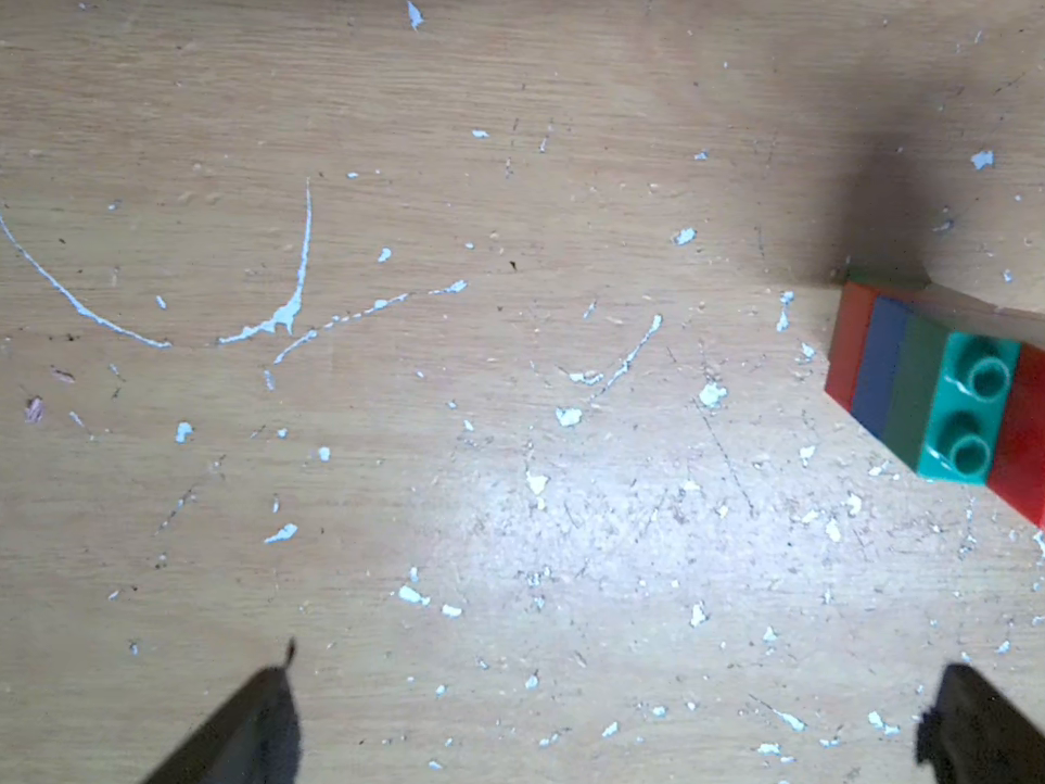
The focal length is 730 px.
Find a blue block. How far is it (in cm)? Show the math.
Pixel: (888, 318)
Edges: (865, 428), (895, 300)
Size in pixels = sqrt((895 - 865)^2 + (428 - 300)^2) = 131 px
Real size ≈ 3.2 cm
Distance from the camera = focal length * real size / size in pixels = 730 * 3.2 / 131 = 17.8 cm
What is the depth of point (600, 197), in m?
0.239
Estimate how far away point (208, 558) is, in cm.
25.3
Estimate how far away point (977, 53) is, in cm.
23.9
